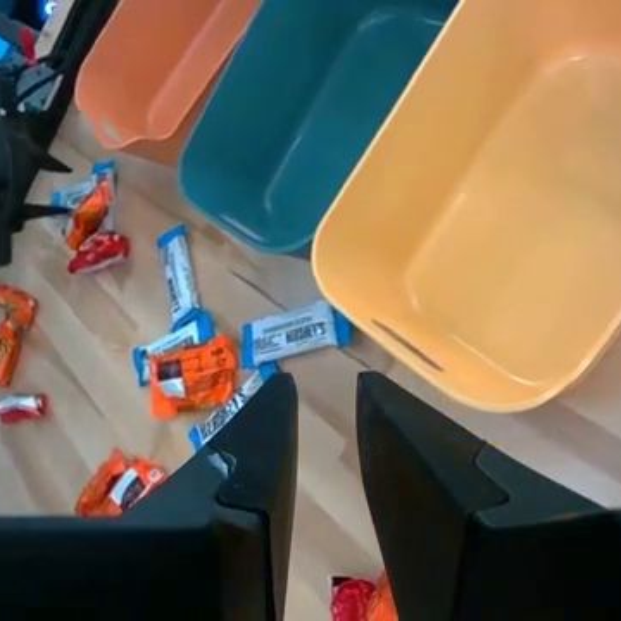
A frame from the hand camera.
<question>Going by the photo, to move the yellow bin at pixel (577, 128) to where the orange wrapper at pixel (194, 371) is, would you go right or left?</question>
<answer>left</answer>
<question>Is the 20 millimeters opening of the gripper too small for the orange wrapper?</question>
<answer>yes</answer>
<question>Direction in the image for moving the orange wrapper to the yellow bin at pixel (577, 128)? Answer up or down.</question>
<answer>up</answer>
